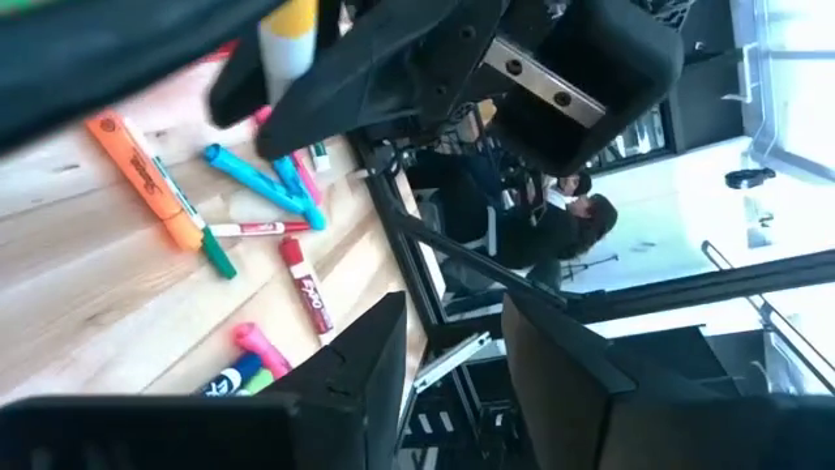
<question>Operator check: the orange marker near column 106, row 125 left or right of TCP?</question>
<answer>Left, I think.</answer>
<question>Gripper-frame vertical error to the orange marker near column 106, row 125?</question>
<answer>Shift 3.2 centimetres up.</answer>
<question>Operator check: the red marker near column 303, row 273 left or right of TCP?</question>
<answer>Left, I think.</answer>
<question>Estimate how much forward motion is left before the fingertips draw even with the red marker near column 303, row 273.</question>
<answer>28.8 centimetres.</answer>
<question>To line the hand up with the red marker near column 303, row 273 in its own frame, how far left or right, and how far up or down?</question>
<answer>Shift 12.8 centimetres left and 12.1 centimetres down.</answer>
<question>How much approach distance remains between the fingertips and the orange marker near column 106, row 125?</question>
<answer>Roughly 17.6 centimetres ahead of the tips.</answer>
